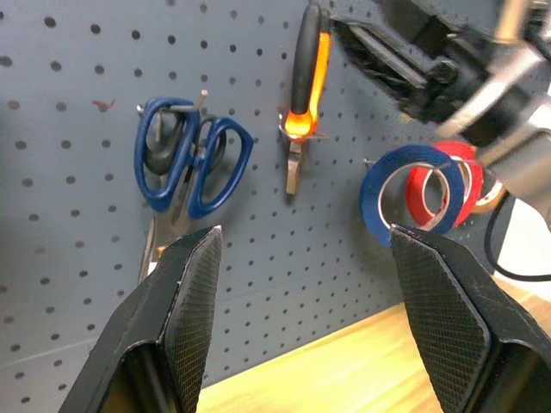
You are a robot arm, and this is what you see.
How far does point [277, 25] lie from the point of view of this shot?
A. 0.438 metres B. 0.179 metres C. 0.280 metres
C. 0.280 metres
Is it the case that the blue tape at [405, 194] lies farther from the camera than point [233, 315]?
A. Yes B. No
A. Yes
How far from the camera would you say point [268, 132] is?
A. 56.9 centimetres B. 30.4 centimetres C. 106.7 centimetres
B. 30.4 centimetres
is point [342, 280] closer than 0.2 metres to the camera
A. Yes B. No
B. No
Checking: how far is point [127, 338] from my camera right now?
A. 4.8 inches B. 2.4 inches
B. 2.4 inches
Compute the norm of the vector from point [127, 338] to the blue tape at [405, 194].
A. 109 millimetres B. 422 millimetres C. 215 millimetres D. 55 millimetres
B. 422 millimetres
